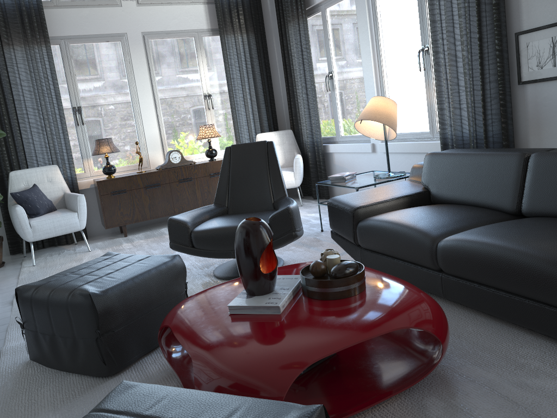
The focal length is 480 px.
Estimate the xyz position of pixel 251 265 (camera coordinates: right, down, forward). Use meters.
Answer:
(-0.10, 0.27, 1.71)

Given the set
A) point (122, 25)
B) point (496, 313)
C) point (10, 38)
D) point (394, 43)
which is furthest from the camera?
point (122, 25)

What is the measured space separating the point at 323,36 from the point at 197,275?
10.1 ft

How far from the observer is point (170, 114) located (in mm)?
5449

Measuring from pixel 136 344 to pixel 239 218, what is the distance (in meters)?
1.15

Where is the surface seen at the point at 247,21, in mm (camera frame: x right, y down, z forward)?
(-363, -1952, 5599)

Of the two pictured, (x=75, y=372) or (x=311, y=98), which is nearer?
(x=75, y=372)

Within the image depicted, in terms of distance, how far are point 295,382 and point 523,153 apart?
5.28 feet

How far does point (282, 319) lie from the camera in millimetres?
1598

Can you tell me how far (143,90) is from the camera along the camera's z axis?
5280 millimetres

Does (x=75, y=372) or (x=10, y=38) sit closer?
(x=75, y=372)

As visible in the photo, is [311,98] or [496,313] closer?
[496,313]

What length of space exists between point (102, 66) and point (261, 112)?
1816 mm

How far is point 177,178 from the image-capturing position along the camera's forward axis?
5.01 metres

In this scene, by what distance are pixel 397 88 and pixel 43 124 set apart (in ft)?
11.2

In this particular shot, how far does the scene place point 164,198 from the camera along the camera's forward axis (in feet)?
16.3

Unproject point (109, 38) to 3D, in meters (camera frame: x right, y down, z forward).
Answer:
(-1.79, -1.59, 5.09)

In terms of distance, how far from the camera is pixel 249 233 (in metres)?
1.70

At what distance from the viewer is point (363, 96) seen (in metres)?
4.71

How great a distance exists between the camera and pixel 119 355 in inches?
79.5

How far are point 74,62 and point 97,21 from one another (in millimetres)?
497

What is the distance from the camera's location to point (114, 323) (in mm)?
2000

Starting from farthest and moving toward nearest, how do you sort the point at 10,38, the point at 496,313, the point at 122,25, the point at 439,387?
the point at 122,25 > the point at 10,38 > the point at 496,313 > the point at 439,387
